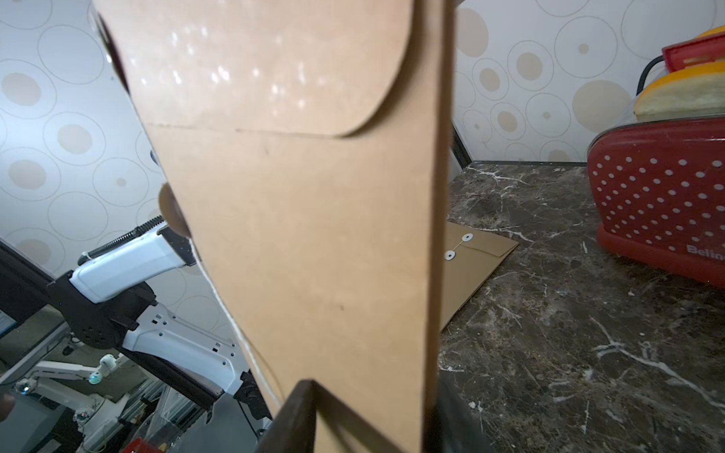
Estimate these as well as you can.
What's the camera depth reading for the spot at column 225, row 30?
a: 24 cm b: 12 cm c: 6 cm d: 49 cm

c

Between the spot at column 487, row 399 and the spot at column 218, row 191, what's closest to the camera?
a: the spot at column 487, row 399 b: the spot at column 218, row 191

b

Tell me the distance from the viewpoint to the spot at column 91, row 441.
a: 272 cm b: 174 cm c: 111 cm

c

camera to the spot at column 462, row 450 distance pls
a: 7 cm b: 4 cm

a

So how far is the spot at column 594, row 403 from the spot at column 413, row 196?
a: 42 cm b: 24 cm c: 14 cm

a

